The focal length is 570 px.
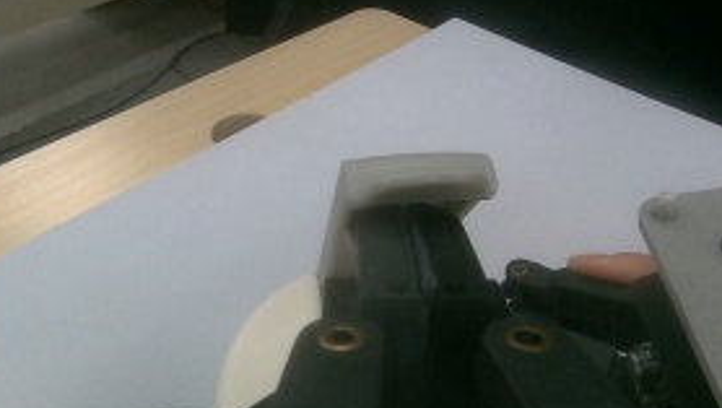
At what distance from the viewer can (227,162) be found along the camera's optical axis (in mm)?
363

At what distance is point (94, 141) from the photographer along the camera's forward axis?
402mm

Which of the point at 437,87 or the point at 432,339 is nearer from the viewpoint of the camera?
the point at 432,339

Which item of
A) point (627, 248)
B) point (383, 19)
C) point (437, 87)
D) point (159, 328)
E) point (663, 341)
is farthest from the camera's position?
point (383, 19)

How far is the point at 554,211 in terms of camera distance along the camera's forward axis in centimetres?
35.3

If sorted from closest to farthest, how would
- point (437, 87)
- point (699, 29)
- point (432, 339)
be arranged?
point (432, 339)
point (437, 87)
point (699, 29)

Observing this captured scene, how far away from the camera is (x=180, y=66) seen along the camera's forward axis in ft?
5.740

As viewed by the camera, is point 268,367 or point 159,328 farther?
point 159,328

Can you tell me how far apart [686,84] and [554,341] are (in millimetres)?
840

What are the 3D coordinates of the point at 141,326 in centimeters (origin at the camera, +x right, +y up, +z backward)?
(-10.6, -5.9, -26.9)

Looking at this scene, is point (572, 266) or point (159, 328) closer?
point (572, 266)

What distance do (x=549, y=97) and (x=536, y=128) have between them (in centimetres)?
4.6

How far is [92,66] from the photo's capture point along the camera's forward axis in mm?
1710

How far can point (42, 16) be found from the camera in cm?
137.8

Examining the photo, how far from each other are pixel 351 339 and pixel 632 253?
0.415 ft

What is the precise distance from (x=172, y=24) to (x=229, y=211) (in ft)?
5.946

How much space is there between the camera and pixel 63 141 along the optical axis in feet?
1.308

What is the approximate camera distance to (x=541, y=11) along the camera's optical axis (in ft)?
2.977

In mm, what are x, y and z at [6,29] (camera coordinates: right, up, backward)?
(-846, 415, -1323)

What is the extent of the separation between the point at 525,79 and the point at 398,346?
1.401ft

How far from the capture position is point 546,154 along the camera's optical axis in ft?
1.293

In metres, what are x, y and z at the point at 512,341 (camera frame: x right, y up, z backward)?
(0.019, -0.018, -0.072)

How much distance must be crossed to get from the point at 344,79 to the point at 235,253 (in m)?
0.195
